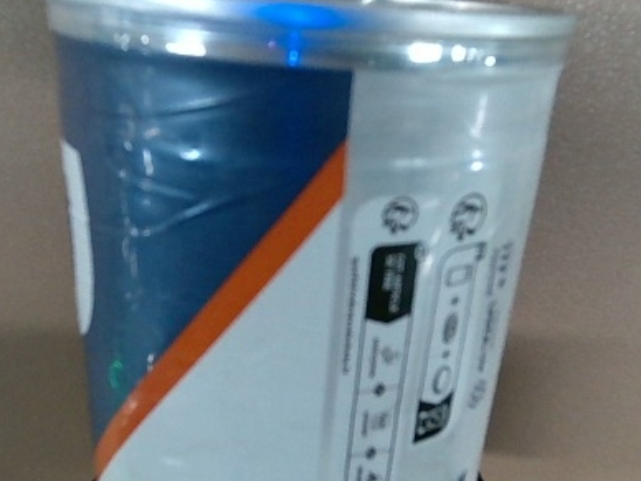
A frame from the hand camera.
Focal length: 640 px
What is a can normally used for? It is used to store and protect its contents.
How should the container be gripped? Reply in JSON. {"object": "cylindrical container", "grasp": "around the sides", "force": "gentle but firm", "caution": "the wrapper looks smooth and may slip"}
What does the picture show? A close-up of a cylindrical container with a shiny metal rim and a blue, orange and white wrapper, against a plain brown background.
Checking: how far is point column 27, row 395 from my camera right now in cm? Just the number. 18
